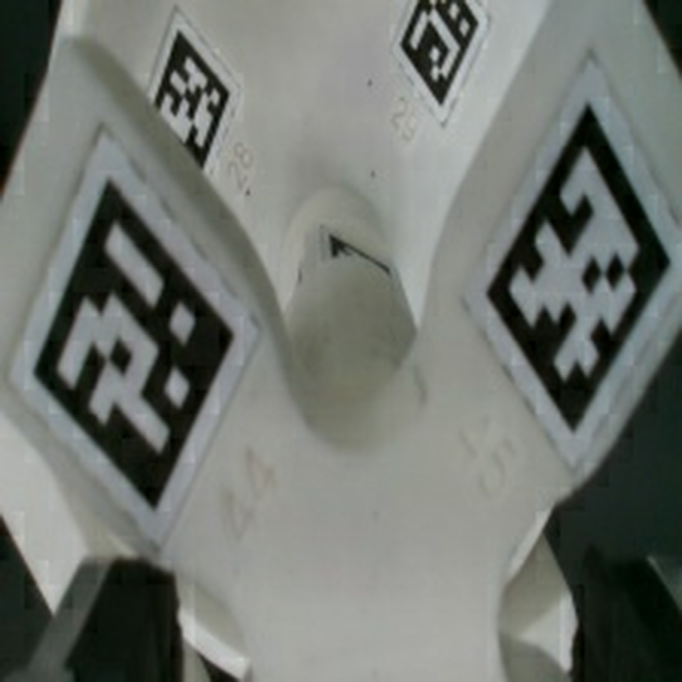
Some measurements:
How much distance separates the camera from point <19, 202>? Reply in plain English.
About 6 cm.
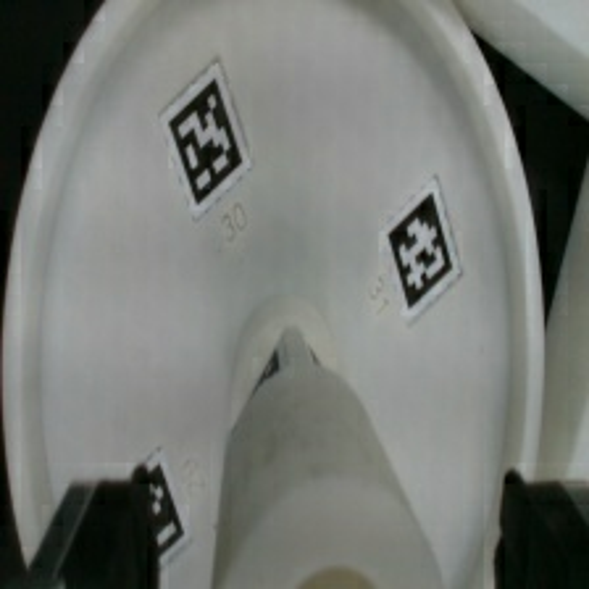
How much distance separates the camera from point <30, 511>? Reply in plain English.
About 15 cm.
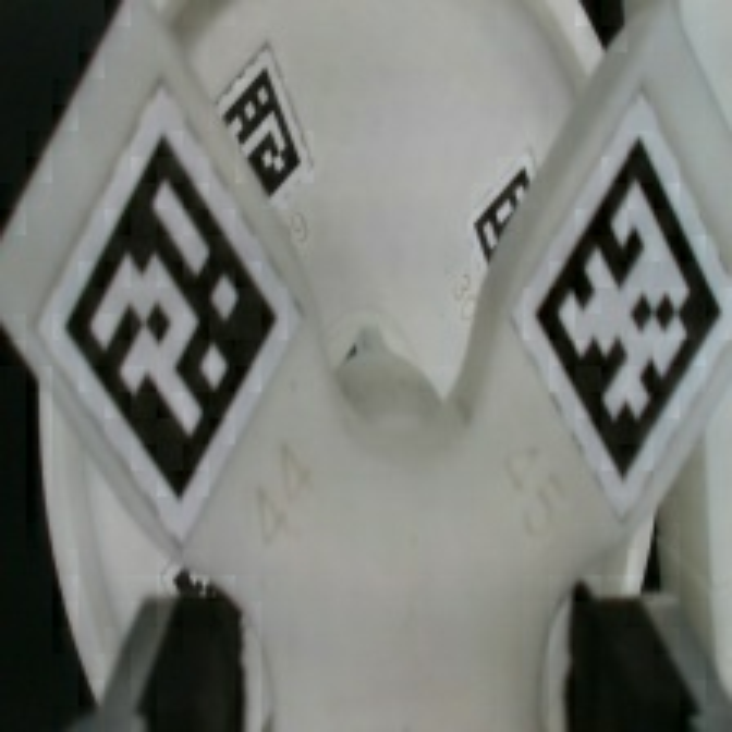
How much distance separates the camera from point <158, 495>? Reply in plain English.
About 7 cm.
